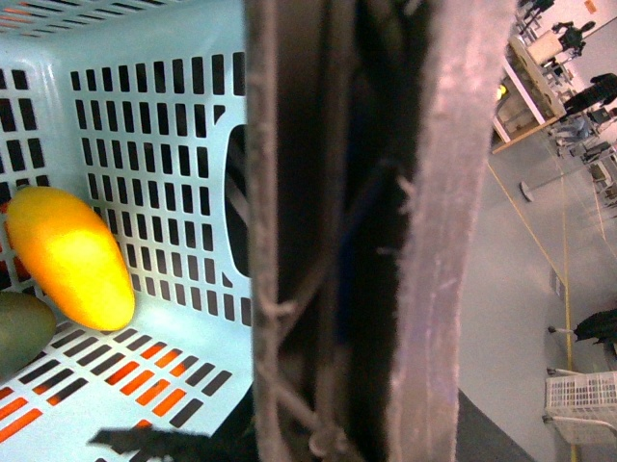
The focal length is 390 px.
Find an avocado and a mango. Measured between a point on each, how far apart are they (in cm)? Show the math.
Avocado: pixel (21, 328), depth: about 25.1 cm
Mango: pixel (69, 255), depth: about 26.0 cm
Gap across the image: about 5.5 cm
Depth gap = 26.0 - 25.1 = 0.9 cm
Total distance = sqrt(gap across the image^2 + depth gap^2) = sqrt(5.5^2 + 0.9^2) = 5.6 cm
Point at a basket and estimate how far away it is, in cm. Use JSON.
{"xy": [144, 125], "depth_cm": 26.1}
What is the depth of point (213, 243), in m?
0.28
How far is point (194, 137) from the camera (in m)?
0.25
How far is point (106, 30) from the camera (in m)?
0.24
